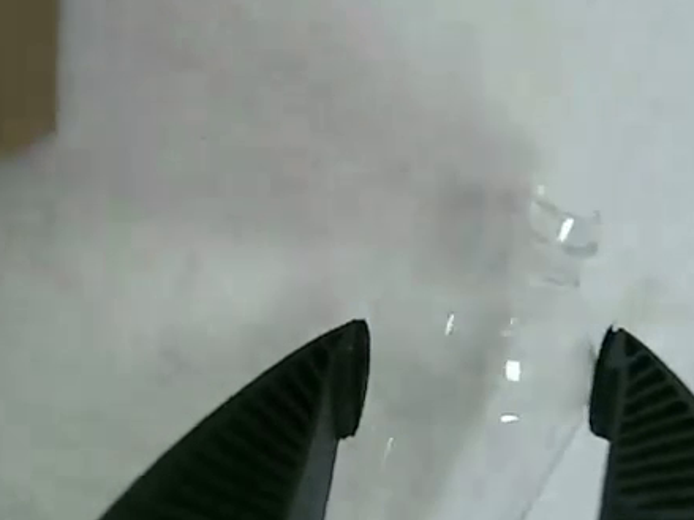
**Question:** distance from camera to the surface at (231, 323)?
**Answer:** 16.0 centimeters

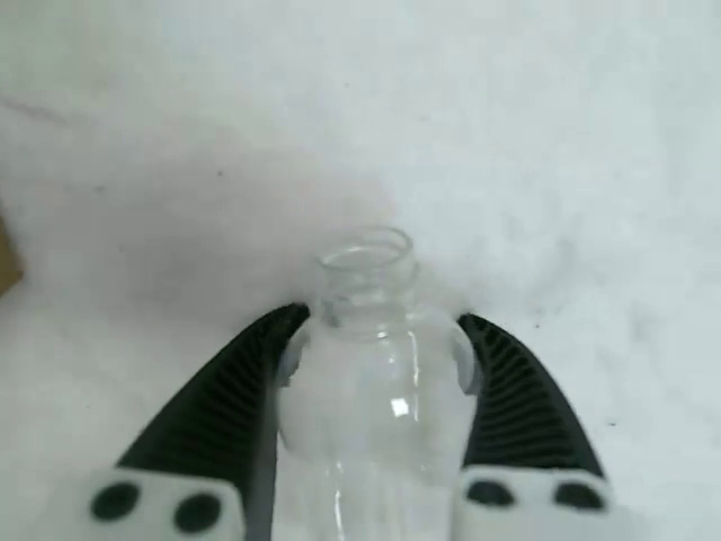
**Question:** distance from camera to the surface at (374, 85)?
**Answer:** 11.8 centimeters

